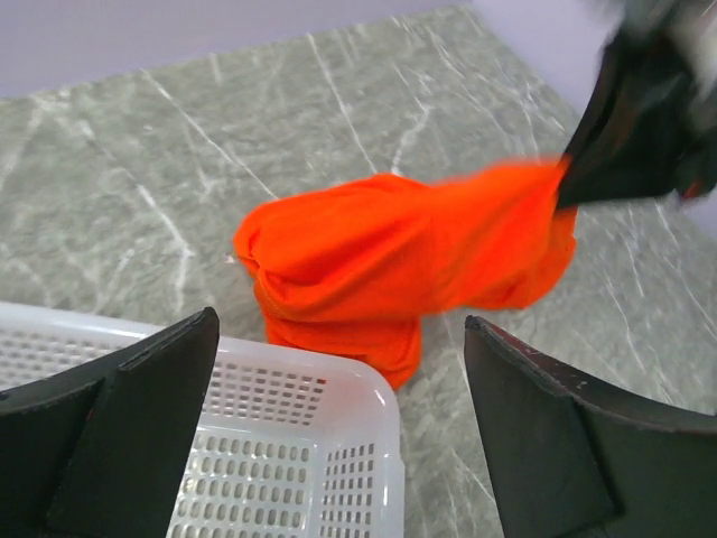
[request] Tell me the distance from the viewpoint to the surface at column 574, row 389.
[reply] approximately 85 mm
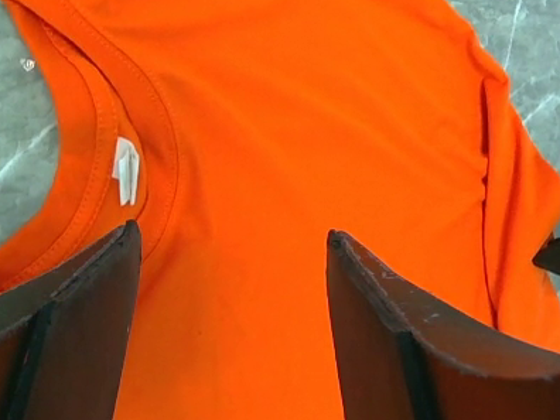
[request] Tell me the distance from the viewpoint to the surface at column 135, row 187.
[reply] approximately 288 mm
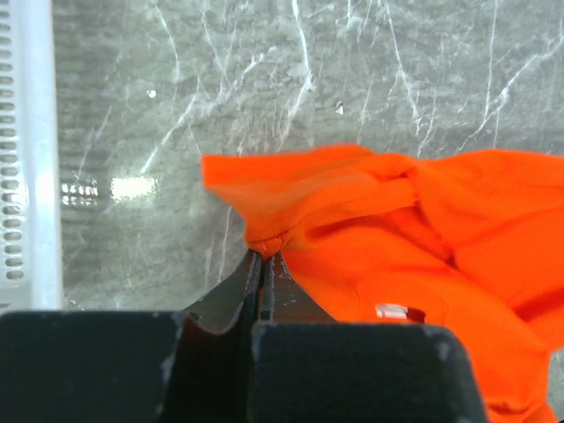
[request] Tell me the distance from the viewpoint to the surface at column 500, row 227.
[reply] approximately 283 mm
